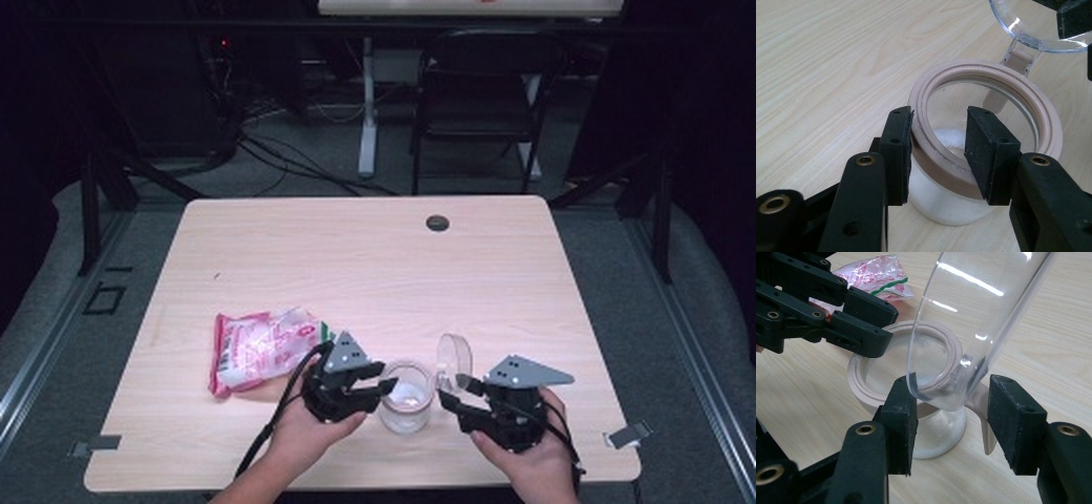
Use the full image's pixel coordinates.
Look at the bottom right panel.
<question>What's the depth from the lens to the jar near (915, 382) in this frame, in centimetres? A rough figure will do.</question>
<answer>roughly 8 centimetres</answer>
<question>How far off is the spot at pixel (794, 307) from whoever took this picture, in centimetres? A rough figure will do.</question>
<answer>roughly 14 centimetres</answer>
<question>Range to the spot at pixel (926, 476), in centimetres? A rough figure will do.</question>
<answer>roughly 19 centimetres</answer>
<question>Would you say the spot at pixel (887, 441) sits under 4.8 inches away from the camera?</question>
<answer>yep</answer>
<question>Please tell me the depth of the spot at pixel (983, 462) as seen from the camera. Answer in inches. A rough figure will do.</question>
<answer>roughly 8 inches</answer>
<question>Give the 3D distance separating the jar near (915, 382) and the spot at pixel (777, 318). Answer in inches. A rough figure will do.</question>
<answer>roughly 4 inches</answer>
